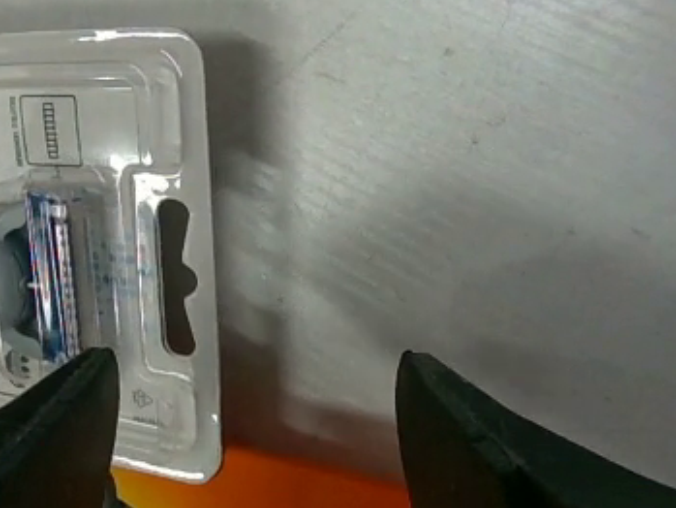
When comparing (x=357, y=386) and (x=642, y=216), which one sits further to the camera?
(x=357, y=386)

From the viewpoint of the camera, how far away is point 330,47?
0.160 meters

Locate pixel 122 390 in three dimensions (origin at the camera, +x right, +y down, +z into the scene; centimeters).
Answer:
(-5.0, 3.2, 17.3)

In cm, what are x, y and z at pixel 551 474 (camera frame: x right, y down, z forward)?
(2.3, 2.4, 8.5)

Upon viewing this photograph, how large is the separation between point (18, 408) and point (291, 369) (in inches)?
3.48

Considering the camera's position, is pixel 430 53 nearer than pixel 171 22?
Yes

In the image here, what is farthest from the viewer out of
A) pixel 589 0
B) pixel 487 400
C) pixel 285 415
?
pixel 285 415

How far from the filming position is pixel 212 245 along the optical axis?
0.162 m

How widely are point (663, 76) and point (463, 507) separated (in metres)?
0.083

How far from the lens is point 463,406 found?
0.108 meters

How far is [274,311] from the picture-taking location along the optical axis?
18.3 cm

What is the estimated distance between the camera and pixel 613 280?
0.148 m

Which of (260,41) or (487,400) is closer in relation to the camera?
(487,400)

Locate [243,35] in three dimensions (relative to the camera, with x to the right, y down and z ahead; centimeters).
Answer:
(-2.1, -4.8, 16.8)

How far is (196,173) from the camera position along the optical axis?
6.17 inches

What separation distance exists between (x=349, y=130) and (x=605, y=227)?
0.054 meters

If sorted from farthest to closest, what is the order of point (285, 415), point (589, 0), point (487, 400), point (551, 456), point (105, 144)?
point (285, 415) → point (105, 144) → point (589, 0) → point (487, 400) → point (551, 456)

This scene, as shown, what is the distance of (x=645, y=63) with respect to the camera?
137 millimetres

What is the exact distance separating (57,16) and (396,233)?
10.5 centimetres

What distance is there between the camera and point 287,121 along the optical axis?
0.169m

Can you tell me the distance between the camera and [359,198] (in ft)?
0.545
